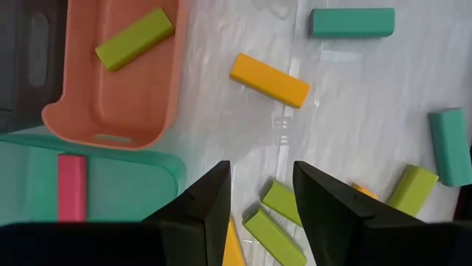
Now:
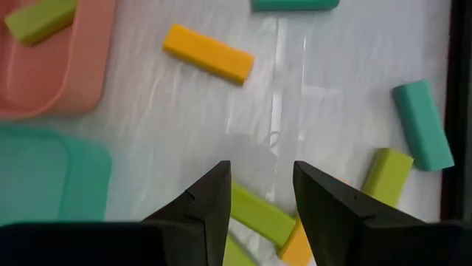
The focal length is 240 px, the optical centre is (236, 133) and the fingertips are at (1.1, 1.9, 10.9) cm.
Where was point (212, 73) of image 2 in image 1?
[272, 97]
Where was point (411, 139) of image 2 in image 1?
[439, 158]
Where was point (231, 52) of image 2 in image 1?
[290, 82]
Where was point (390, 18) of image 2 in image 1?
[438, 44]
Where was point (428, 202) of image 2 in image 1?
[445, 211]
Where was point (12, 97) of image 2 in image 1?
[105, 122]
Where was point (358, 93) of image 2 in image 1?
[396, 116]
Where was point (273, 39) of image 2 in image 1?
[327, 65]
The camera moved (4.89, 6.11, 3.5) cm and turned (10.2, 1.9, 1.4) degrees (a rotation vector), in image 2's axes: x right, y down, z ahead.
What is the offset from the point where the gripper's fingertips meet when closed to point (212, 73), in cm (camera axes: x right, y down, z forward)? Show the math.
In image 1: (272, 97)
Lens distortion: small
Without the rotation = (272, 97) rotated by (-10.2, -1.9, -1.4) degrees = (263, 139)
Parallax in y = 139 - 73 = 66 px
Pixels from centre = 139 - 133 = 6 px
Depth = (focal length × move down - pixels from centre × move ahead) / parallax = (240 × 6.11 - 6 × 3.5) / 66 = (1466.4 - 21) / 66 = 1445.4 / 66 = 21.9 cm
Right of the camera = (x - centre x) × depth / focal length = (212 - 236) × 21.9 / 240 = -2.2 cm
Down from the camera = (y - centre y) × depth / focal length = (73 - 133) × 21.9 / 240 = -5.5 cm
Offset = (right, down, depth) - fingertips = (-2.2, -5.5, 21.9) - (1.1, 1.9, 10.9) = (-3.3, -7.4, 11.0) cm
Is that point where the fingertips would close? no
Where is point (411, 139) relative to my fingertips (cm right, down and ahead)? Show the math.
In image 1: (439, 158)
Lens distortion: small
Without the rotation = (439, 158) rotated by (-10.2, -1.9, -1.4) degrees = (433, 196)
Parallax in y = 196 - 139 = 57 px
Pixels from centre = 196 - 133 = 63 px
Depth = (focal length × move down - pixels from centre × move ahead) / parallax = (240 × 6.11 - 63 × 3.5) / 57 = (1466.4 - 220.5) / 57 = 1245.9 / 57 = 21.9 cm
Right of the camera ≈ 16.2 cm
Down from the camera ≈ 0.6 cm
Offset = (right, down, depth) - fingertips = (16.2, 0.6, 21.9) - (1.1, 1.9, 10.9) = (15.1, -1.3, 11.0) cm
Is that point where the fingertips would close? no
